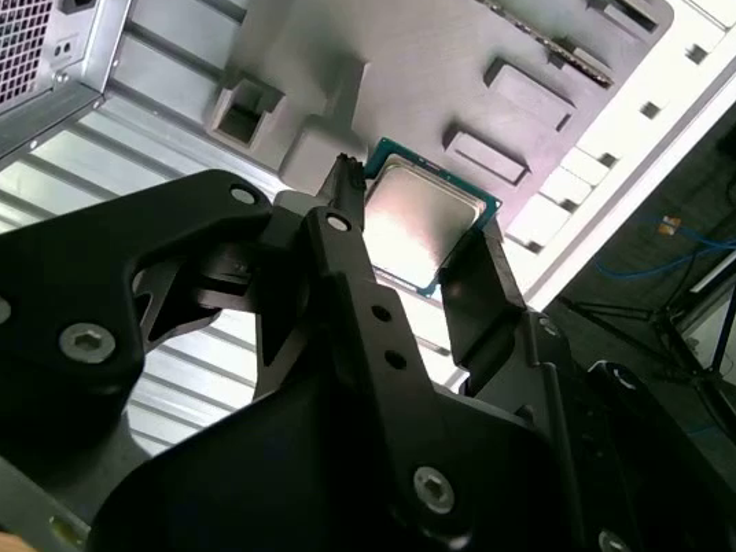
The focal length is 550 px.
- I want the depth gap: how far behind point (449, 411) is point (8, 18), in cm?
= 14.5
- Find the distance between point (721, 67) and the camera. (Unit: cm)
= 32.8
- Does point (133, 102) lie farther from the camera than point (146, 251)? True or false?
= True
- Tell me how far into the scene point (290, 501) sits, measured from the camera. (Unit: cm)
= 6.4
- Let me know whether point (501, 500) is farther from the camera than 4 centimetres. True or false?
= True
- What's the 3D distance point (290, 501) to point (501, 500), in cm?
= 3.0
